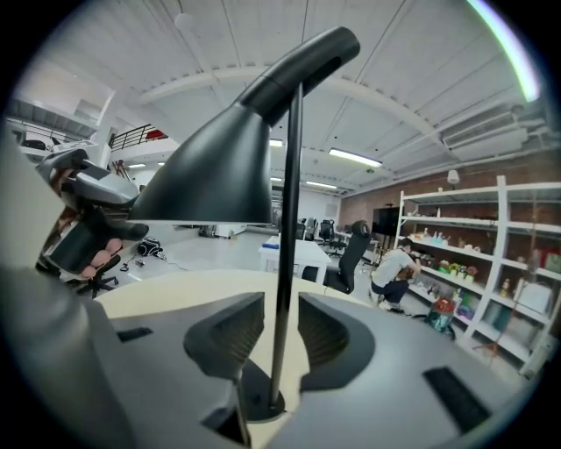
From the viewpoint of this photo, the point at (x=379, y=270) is 1.50 meters away.
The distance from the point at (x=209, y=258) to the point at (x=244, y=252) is 1.03 meters.
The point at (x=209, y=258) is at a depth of 2.55 meters.
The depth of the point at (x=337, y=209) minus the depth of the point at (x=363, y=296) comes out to 3.15 meters.
